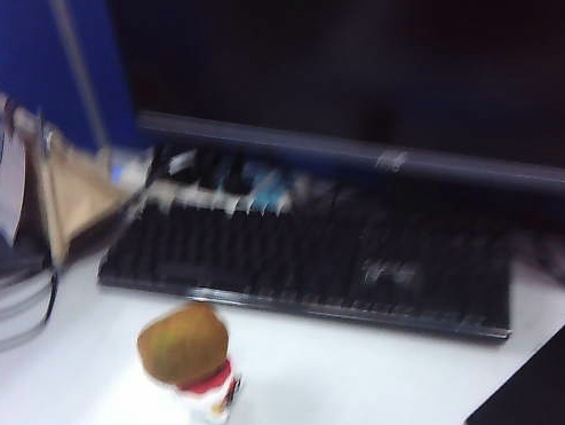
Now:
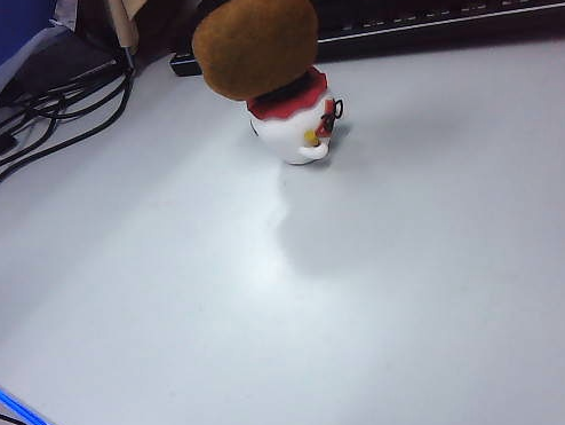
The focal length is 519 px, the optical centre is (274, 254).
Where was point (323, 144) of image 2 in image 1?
[224, 413]
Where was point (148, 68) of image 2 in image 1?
[74, 265]
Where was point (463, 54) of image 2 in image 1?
[326, 332]
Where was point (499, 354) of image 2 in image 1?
out of view
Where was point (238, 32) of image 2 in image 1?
[175, 350]
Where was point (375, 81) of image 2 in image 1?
[264, 341]
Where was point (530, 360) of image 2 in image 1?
out of view
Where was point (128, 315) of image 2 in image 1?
out of view
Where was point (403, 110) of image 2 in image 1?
[282, 377]
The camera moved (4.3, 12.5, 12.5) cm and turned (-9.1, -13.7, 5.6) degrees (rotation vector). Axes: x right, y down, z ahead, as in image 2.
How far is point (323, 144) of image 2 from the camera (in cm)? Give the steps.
In image 1: (224, 413)
Lens distortion: small
With the camera's turn undone = (224, 413) rotated by (9.1, 13.7, -5.6) degrees = (360, 325)
Shift in y = 325 - 144 = 181 px
Pixels from centre = 325 - 254 = 71 px
Depth = (focal length · move down - pixels from centre · move ahead) / shift = (519 · 12.5 - 71 · 12.5) / 181 = (6487.5 - 887.5) / 181 = 5600 / 181 = 30.9 cm
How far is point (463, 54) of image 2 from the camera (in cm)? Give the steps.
In image 1: (326, 332)
Lens distortion: small
With the camera's turn undone = (326, 332) rotated by (9.1, 13.7, -5.6) degrees = (460, 239)
Shift in y = 239 - 54 = 185 px
Pixels from centre = 239 - 254 = -15 px
Depth = (focal length · move down - pixels from centre · move ahead) / shift = (519 · 12.5 - (-15) · 12.5) / 185 = (6487.5 - (-187.5)) / 185 = 6675 / 185 = 36.1 cm
